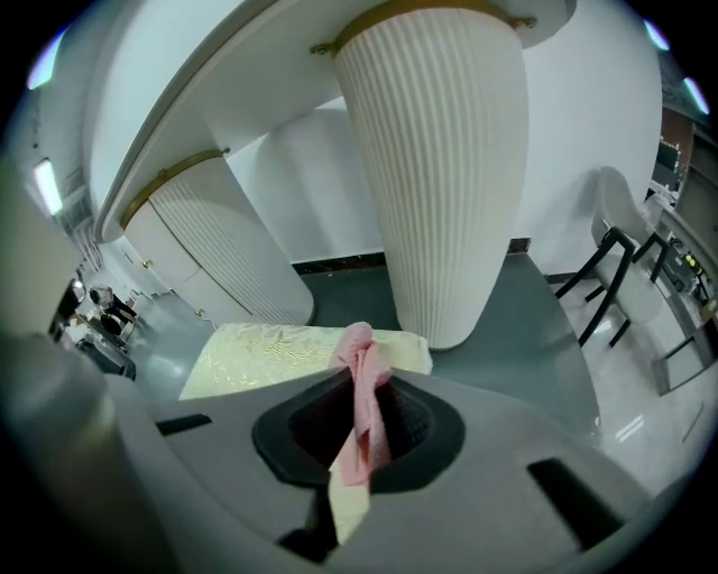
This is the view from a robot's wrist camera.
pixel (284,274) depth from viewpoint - 24.3 inches.
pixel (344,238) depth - 31.9 inches.
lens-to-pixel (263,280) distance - 20.5 inches.
